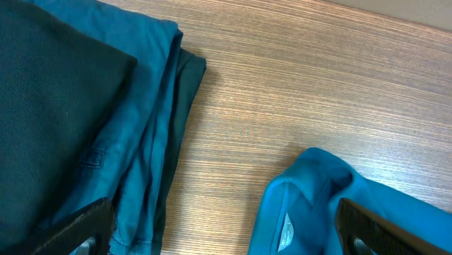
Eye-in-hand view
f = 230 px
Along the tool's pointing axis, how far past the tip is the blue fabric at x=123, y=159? 9 centimeters
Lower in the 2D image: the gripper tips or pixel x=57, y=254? Pixel x=57, y=254
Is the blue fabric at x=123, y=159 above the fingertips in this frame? Yes
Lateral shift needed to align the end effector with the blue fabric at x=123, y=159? Left: 8 centimeters
